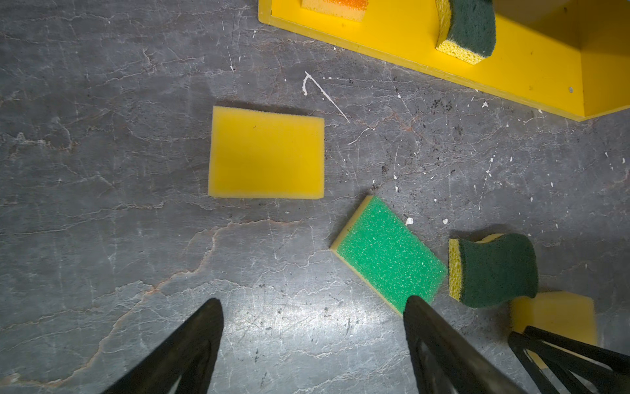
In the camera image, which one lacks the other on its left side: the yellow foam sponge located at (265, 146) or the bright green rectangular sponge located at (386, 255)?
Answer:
the yellow foam sponge
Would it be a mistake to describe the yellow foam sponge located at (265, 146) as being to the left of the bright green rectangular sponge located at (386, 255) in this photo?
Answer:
no
